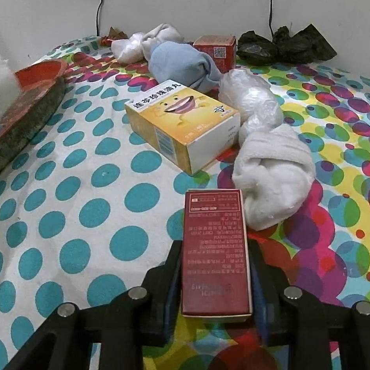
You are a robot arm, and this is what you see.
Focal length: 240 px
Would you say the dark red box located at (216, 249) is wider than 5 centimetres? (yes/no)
no
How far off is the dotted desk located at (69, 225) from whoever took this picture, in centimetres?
14.4 centimetres
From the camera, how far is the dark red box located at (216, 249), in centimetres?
10.0 centimetres
